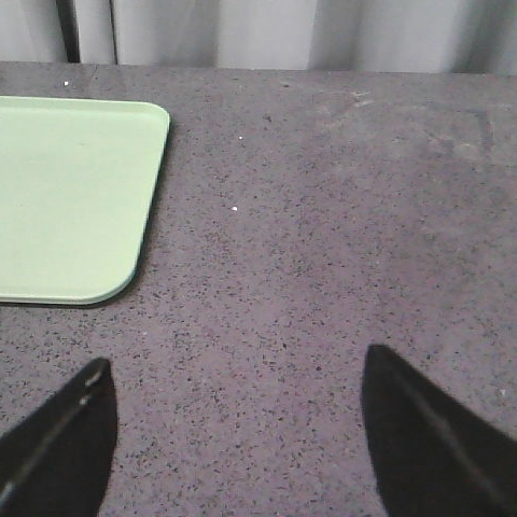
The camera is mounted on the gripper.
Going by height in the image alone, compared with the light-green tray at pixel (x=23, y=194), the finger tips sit lower.
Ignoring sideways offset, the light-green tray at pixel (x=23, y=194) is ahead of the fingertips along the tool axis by 344 millimeters.
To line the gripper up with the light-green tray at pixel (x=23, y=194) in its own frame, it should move 186 millimeters to the left and 48 millimeters down.
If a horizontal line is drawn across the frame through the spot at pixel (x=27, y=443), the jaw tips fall above it.
